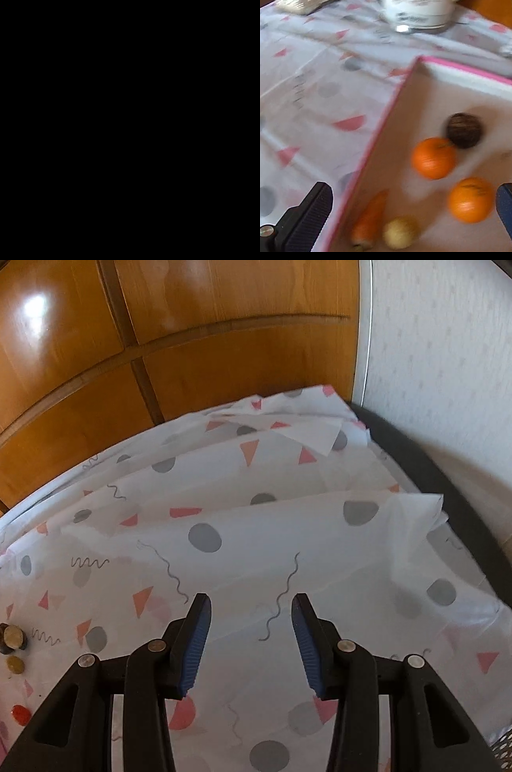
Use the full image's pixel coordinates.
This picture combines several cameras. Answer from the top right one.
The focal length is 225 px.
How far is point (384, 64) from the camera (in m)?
0.34
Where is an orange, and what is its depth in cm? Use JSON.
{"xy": [469, 199], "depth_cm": 17.1}
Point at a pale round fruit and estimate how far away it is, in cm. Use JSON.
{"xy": [400, 233], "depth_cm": 15.5}
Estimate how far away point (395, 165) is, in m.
0.22
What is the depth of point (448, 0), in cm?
40.1
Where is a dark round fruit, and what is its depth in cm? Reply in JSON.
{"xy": [465, 125], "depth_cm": 23.8}
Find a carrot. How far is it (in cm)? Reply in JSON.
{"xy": [369, 217], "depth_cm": 16.5}
